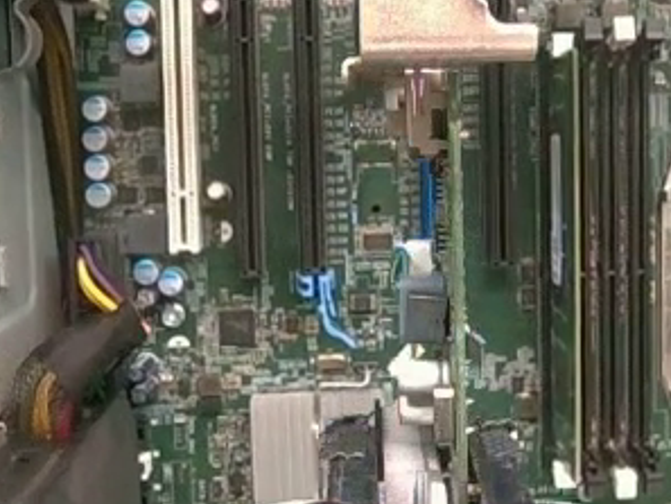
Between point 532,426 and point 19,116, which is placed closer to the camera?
point 19,116

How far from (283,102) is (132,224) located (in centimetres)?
6.2

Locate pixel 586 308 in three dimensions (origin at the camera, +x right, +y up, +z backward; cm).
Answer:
(8.4, -1.9, -29.6)

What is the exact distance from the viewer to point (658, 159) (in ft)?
0.969

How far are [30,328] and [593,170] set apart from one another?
18.2cm

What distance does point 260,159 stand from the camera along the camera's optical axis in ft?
0.945

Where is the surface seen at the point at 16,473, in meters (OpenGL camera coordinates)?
(-0.071, -0.049, -0.205)

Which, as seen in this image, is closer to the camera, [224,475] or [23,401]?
[23,401]

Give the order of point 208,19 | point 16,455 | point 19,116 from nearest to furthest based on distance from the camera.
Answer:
point 16,455 < point 19,116 < point 208,19

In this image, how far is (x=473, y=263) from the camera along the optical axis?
11.64 inches

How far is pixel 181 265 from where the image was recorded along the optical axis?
0.293m

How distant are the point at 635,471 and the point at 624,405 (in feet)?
0.071

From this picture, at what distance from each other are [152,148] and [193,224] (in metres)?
0.031

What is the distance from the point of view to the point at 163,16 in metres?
0.270

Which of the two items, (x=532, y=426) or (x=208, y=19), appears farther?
(x=532, y=426)

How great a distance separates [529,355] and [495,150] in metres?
0.071

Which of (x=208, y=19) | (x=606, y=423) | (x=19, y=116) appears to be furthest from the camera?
(x=606, y=423)

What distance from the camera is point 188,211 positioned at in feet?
0.914

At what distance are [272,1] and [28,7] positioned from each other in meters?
0.078

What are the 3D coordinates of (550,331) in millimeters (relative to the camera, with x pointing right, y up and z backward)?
(72, -26, -299)

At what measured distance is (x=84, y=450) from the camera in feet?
0.742

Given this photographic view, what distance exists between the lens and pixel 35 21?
0.244 m

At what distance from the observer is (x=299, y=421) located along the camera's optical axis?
0.296 m
